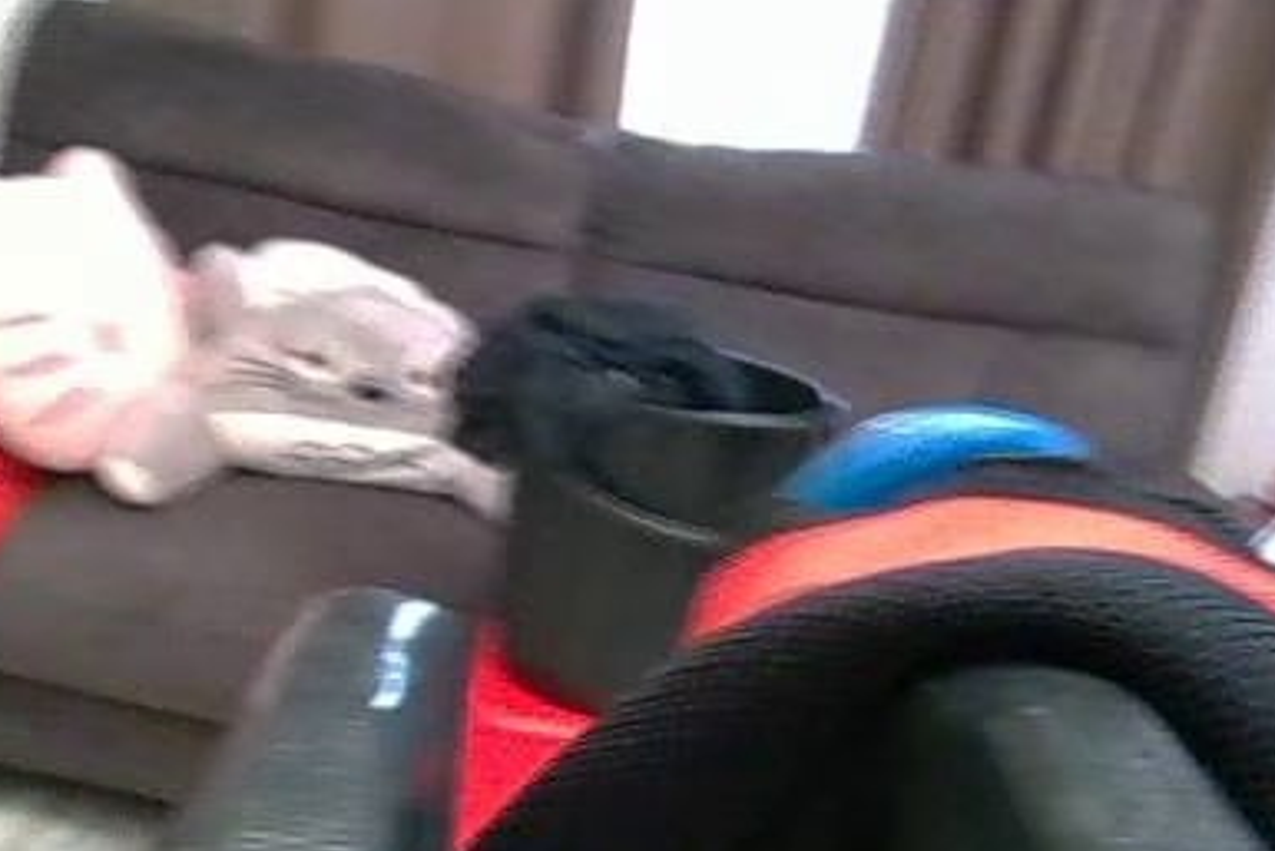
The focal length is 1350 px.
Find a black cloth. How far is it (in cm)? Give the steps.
Pixel: (554, 365)
Endpoints: (460, 408), (697, 335)
Span in the image = sqrt((697 - 460)^2 + (408 - 335)^2) = 248 px
Real span: about 20.1 cm
Distance from the camera = focal length * real span / span in the image = 1350 * 20.1 / 248 = 109.4 cm
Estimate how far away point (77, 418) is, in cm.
135.9
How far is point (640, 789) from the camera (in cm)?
10.1
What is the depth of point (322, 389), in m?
1.461
